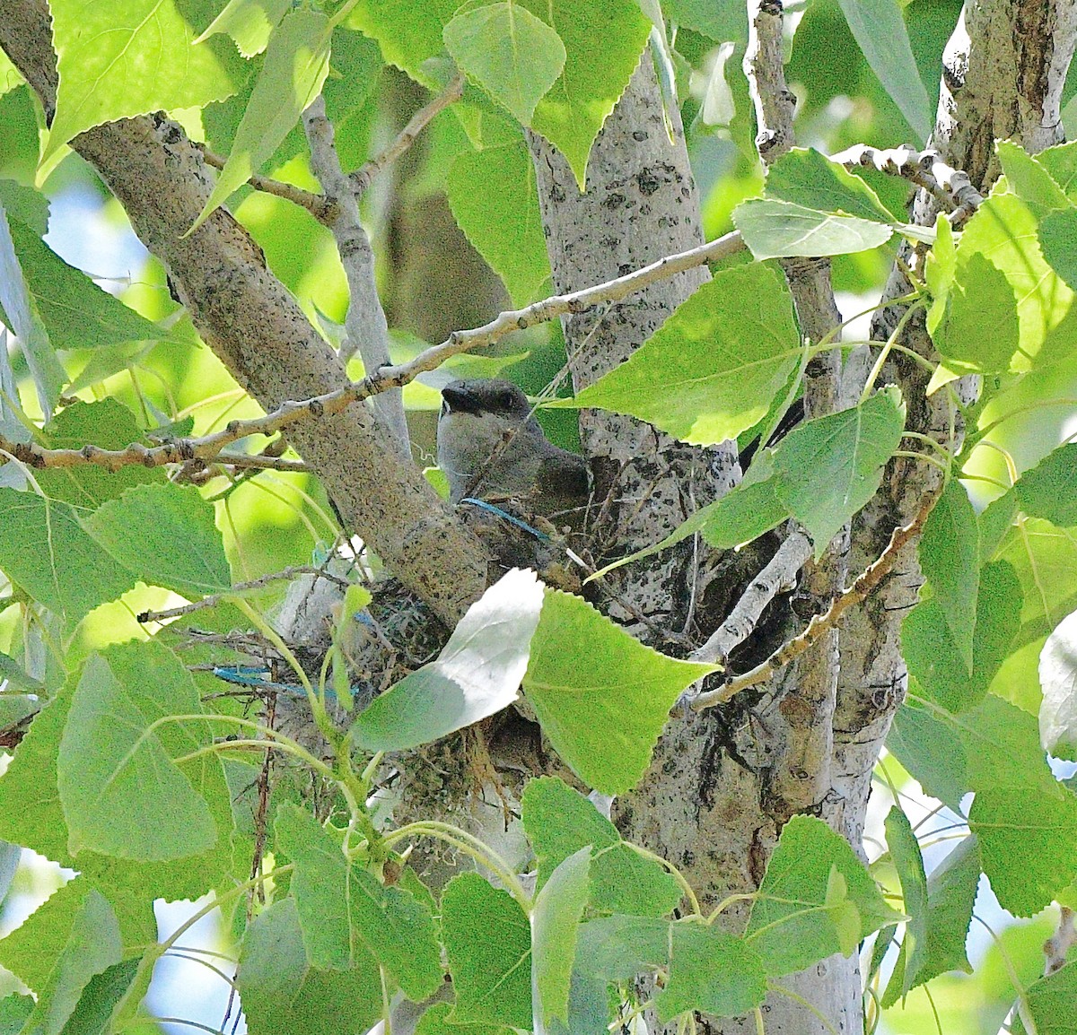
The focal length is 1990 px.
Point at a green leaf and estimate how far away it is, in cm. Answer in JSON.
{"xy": [710, 360], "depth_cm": 68.0}
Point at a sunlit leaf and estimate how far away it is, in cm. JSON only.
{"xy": [459, 672], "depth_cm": 65.8}
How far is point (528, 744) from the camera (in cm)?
95.5
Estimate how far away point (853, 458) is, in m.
0.644
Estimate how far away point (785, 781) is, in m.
0.848
